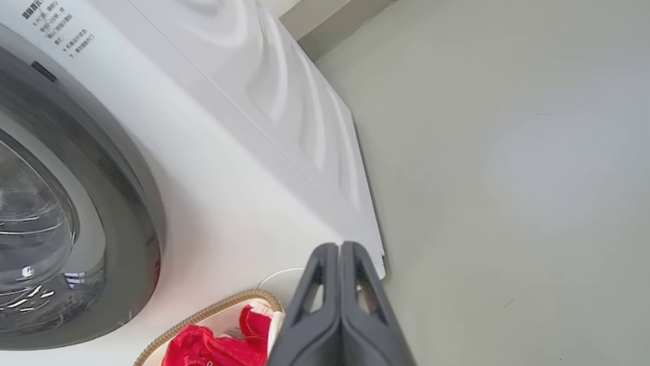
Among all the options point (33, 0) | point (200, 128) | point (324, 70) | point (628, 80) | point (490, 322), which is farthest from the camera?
point (324, 70)

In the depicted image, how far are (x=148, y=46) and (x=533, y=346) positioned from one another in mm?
505

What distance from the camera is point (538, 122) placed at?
688mm

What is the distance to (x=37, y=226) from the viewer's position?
55.0cm

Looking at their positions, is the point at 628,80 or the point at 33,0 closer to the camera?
the point at 33,0

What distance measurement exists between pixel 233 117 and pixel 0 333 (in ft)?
1.474

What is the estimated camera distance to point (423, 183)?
75.3 cm

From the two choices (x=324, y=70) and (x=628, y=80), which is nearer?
(x=628, y=80)

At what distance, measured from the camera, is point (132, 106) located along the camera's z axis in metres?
0.425

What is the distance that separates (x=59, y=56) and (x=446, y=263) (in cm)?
51.7

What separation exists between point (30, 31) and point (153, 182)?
17.4 cm

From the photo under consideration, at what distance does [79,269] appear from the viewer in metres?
0.519

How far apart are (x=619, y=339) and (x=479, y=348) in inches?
5.78

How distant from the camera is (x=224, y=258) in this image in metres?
0.570

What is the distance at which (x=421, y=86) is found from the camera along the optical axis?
938mm

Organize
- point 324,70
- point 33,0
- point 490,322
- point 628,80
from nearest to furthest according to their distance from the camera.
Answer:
point 33,0 < point 490,322 < point 628,80 < point 324,70

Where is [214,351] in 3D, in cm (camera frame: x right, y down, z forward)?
(-14.1, 21.3, 54.3)

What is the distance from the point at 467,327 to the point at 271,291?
26.8 centimetres

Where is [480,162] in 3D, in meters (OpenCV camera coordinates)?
(0.246, -0.032, 0.708)

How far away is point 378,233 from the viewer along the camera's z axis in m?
0.698

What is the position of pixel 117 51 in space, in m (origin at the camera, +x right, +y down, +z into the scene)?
(-0.182, -0.114, 0.392)

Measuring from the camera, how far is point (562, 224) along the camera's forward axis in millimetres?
555

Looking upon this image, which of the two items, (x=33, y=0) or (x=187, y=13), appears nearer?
(x=33, y=0)
